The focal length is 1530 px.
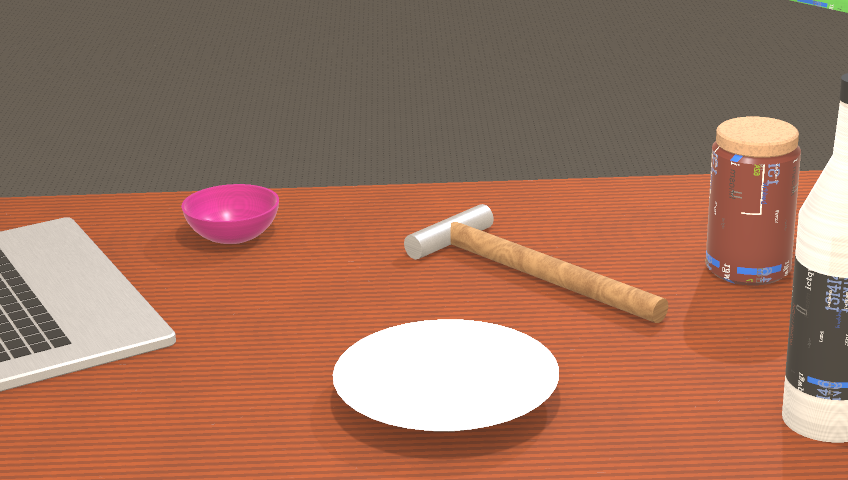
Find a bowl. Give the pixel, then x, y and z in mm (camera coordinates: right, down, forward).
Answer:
(231, 209), at (-214, -34, 1695)

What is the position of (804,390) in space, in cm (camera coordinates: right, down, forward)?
(31.1, 12.3, 124.9)

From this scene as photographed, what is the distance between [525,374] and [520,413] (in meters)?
0.090

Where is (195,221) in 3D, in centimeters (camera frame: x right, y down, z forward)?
(-24.2, -2.0, 161.5)

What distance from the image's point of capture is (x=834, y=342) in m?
1.218

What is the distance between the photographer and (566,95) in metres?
4.320

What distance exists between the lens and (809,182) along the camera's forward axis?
1762 millimetres

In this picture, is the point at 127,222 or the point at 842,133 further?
the point at 127,222

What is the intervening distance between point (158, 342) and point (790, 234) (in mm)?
625

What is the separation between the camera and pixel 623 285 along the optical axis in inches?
57.95

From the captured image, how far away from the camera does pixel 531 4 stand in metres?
5.186

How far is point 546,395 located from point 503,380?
0.075 m

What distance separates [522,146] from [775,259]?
2.470 meters

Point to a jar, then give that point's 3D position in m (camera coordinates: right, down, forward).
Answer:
(753,200), at (0.319, -0.038, 1.479)

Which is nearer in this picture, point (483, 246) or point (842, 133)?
point (842, 133)

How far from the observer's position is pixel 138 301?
4.910 ft

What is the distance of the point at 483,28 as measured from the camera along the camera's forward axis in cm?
494.2

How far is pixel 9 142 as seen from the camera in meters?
4.084
